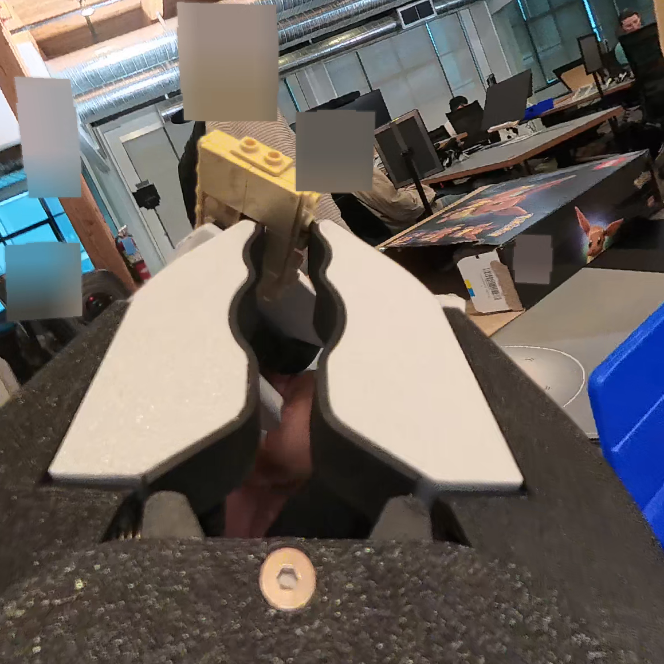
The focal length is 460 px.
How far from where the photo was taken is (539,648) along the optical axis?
0.176ft

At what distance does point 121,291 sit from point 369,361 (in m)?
0.21

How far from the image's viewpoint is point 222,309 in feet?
0.30

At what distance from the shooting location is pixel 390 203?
91.27 inches

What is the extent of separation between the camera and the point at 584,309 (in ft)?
1.47

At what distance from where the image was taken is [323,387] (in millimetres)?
80

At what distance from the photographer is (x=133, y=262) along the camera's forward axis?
9.595ft

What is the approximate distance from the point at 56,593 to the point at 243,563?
0.064 feet

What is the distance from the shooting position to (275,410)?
0.510 feet

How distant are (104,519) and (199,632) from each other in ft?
0.06

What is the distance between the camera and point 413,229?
686mm

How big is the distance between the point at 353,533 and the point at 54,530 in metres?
0.16

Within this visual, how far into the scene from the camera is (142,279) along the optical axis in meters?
2.97

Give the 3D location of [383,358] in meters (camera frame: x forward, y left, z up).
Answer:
(0.086, -0.009, -0.004)

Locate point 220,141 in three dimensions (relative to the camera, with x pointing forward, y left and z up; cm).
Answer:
(12.0, 3.1, 5.4)

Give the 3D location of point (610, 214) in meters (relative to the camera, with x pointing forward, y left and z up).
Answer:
(0.534, -0.309, 0.139)
